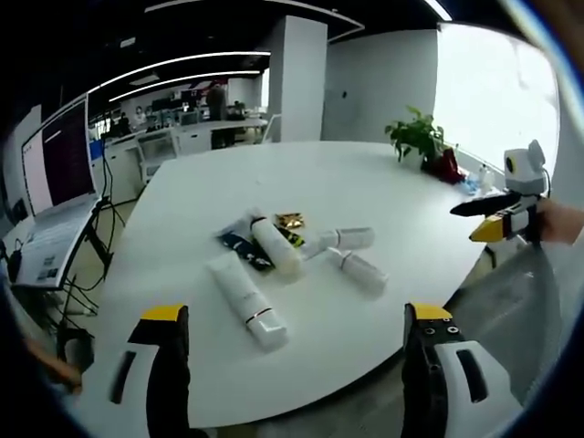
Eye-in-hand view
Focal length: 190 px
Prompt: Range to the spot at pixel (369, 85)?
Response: 2440 millimeters

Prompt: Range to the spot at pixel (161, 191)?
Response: 582 millimeters

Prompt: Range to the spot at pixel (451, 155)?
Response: 802 millimeters

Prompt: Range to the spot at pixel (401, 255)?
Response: 365 millimeters

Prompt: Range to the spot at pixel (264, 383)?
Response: 168 millimeters

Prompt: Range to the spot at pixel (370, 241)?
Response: 389 millimeters

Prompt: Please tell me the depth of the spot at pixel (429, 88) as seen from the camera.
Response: 1632 millimeters

